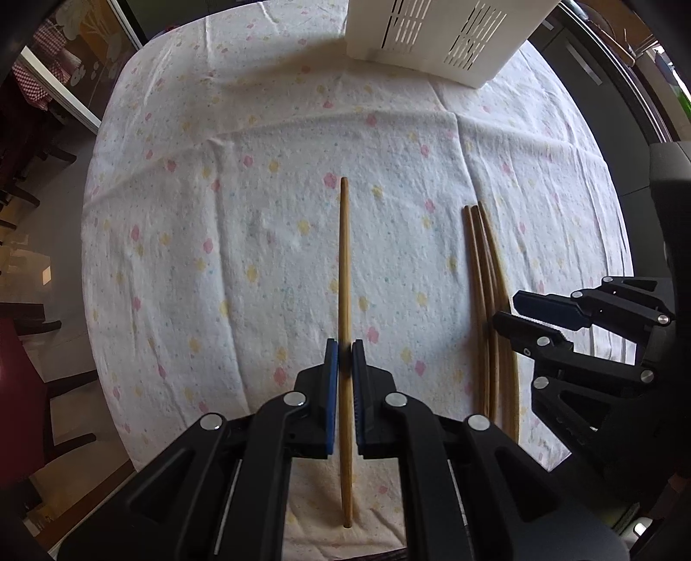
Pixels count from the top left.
**Say the depth of the spot at pixel (464, 382). Answer in centimeters. Leave out the unit.**
15.9

**Say the depth of the spot at pixel (432, 381). Answer in centimeters. Leave out the unit.**
15.8

**Say the depth of the spot at pixel (300, 282). Answer in centimeters. Leave out the unit.**
15.5

**Say the depth of the spot at pixel (169, 307). Answer in centimeters. Leave out the unit.**
14.6

**Say the depth of the spot at pixel (520, 222). Answer in centimeters. Leave out the unit.**
17.1

**Say the depth of the spot at pixel (175, 213). Answer in centimeters. Leave out the unit.**
15.0

**Distance between the spot at pixel (464, 382) and the spot at pixel (300, 282) please
Answer in centimeters. Leave out the unit.**
12.8

**Distance, the spot at pixel (400, 309) to the spot at pixel (520, 222) in centimeters? Leave out the unit.**
12.2

